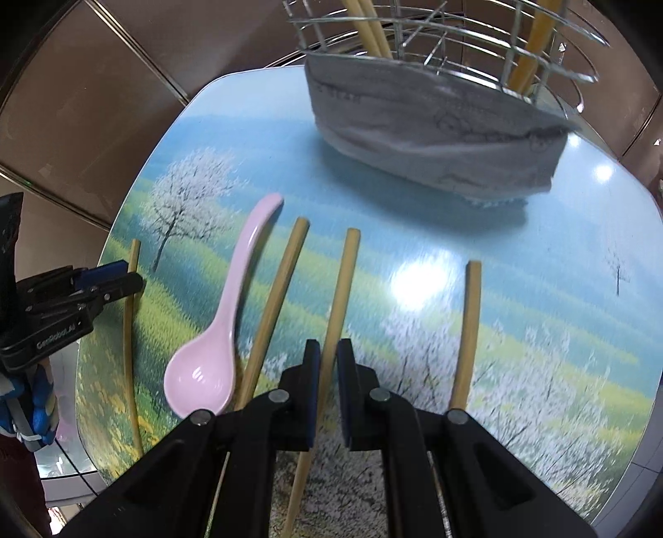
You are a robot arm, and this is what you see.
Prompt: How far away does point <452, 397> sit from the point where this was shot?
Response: 10.9 cm.

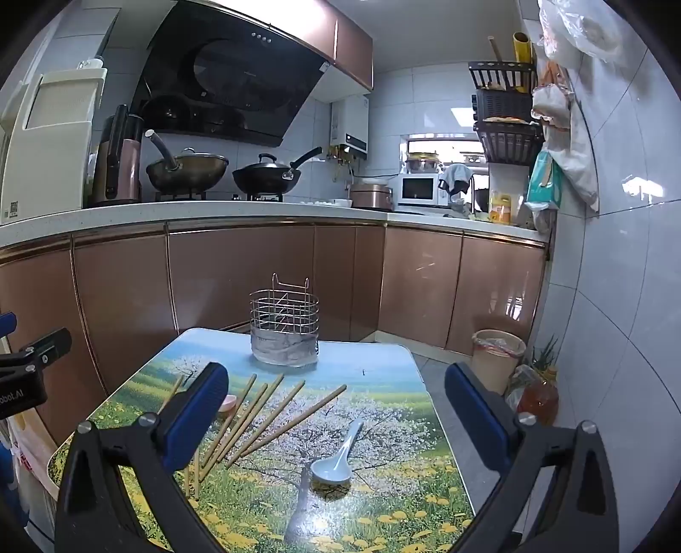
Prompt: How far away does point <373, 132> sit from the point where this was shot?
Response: 186.2 cm.

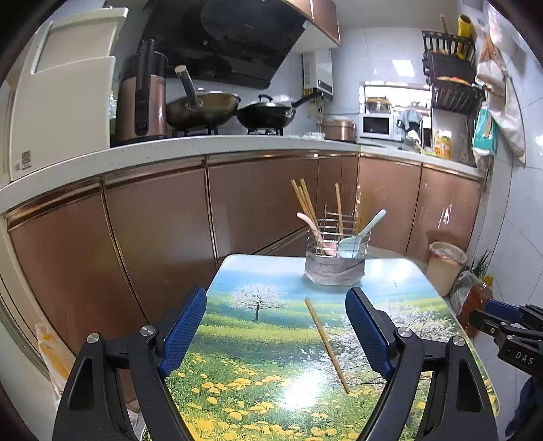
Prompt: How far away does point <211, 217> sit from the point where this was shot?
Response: 53.7 cm.

